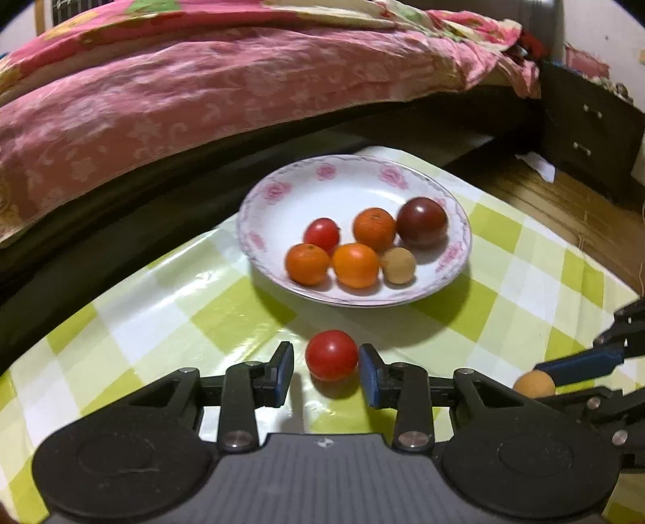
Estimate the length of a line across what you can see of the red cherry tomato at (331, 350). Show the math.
True span ≈ 2.6 cm
Opposite edges: (331, 330), (331, 382)
Apparent span = 382 − 330 = 52 px
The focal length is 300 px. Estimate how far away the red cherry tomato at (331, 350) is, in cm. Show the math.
Distance = focal length × true span ÷ apparent span = 300 × 2.6 ÷ 52 = 15.0 cm
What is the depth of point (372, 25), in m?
0.310
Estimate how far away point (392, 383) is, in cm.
9.9
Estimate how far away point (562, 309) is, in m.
0.197
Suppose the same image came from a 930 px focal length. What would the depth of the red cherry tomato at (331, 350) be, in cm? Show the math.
Distance = focal length × true span ÷ apparent span = 930 × 2.6 ÷ 52 = 46.5 cm
